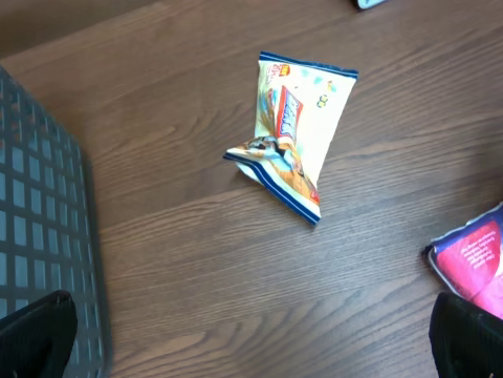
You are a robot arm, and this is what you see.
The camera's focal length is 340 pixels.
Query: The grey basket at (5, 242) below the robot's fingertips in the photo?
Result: No.
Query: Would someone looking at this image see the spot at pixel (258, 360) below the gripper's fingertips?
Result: Yes.
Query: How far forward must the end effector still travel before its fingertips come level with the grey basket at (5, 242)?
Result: 157 mm.
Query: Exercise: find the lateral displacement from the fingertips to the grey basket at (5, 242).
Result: 196 mm left.
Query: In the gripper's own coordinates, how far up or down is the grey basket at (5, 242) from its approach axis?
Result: 87 mm down.
